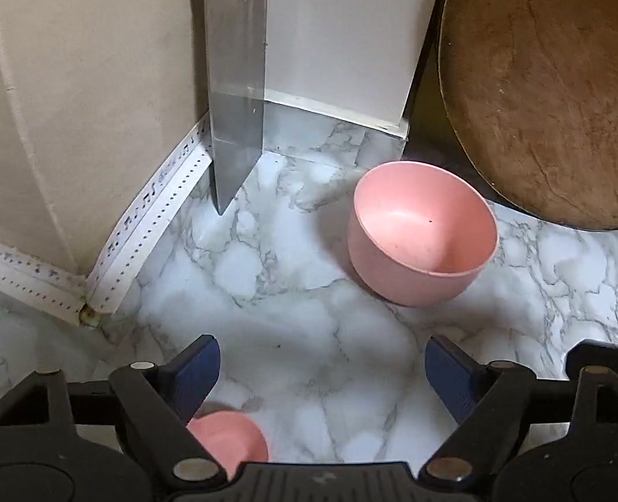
How far from the camera would you say the cleaver @ (235, 73) is? Report lengths in inches. No need to be exact. 12 in
camera to the point at (447, 375) distance pls
Report lengths in inches. No need to be exact. 5 in
Compute the depth of the round wooden cutting board @ (617, 38) in camera coordinates. Report lengths in inches. No need to be exact. 9 in
When you look at this photo, can you tell me which of the two, the pink bowl @ (423, 232) or the point at (355, 372), is positioned farther away from the camera that took it? the pink bowl @ (423, 232)
farther from camera: the point at (90, 349) or the point at (344, 193)? the point at (344, 193)
What's the depth to the point at (519, 238)? Report lengths in inches. No need to be exact. 15 in
ok so the point at (272, 144) and the point at (157, 103), which one is further away from the camera in this shot the point at (272, 144)
